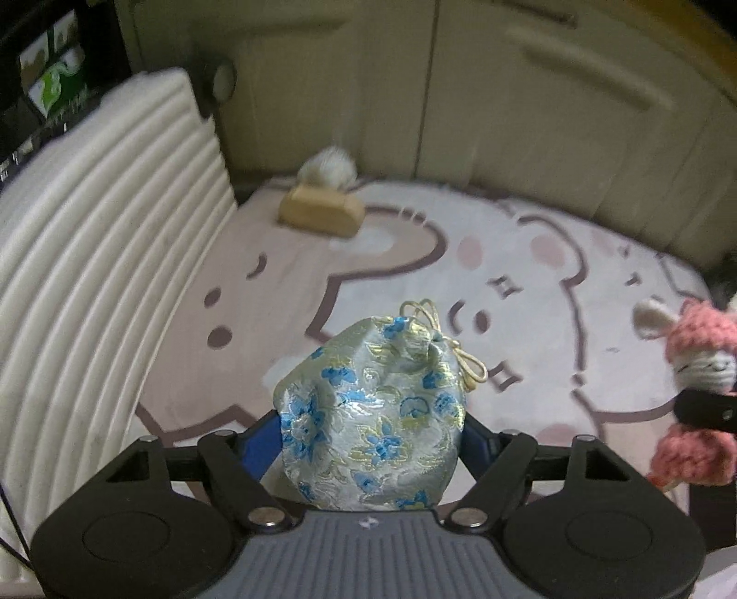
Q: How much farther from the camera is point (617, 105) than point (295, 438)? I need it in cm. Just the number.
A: 10.6
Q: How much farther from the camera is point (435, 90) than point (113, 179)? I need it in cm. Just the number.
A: 8.0
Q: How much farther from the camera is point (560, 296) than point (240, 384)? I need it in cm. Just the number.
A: 4.5
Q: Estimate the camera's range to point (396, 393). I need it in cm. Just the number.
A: 11.6
